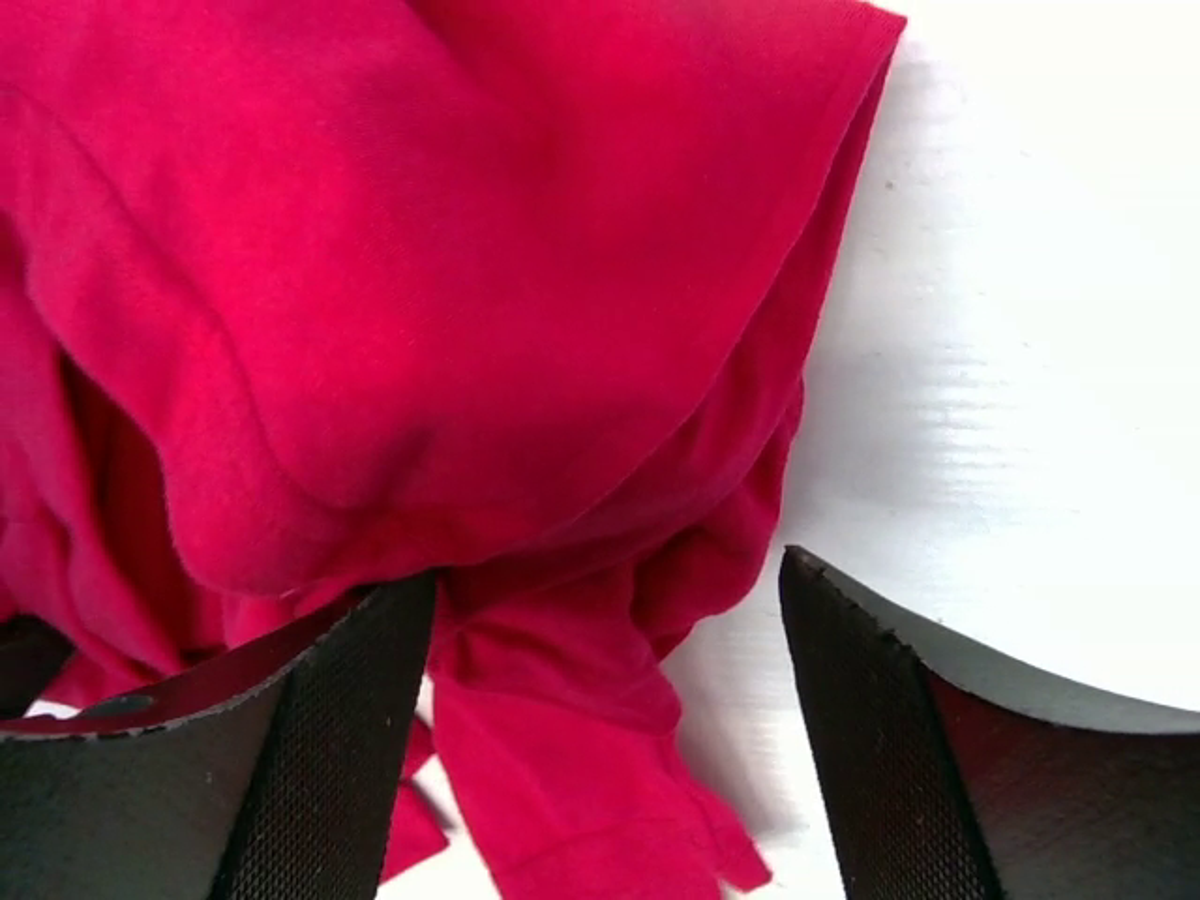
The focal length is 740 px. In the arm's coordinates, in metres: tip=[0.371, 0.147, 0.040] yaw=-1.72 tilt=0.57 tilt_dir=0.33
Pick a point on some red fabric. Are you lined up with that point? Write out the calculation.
Red fabric: pixel (385, 289)
Where the gripper would land: (608, 550)
Gap right in the image ≈ -0.023 m
Gap up in the image ≈ 0.055 m
Image right, in the arm's axes = (cos(yaw), sin(yaw)) = (cos(-1.72), sin(-1.72)) = (-0.149, -0.989)
Image up, in the arm's axes = (-sin(yaw), cos(yaw)) = (0.989, -0.149)
Move = gap right · image right + gap up · image up = -0.023 · (-0.149, -0.989) + 0.055 · (0.989, -0.149) = (0.058, 0.015) m
New position = tip + move = (0.371, 0.147) + (0.058, 0.015) = (0.429, 0.162) m
Length of the move = √(0.058² + 0.015²) = 0.060 m
Lined up (within 0.02 m)? 0.060 ≥ 0.02, so no
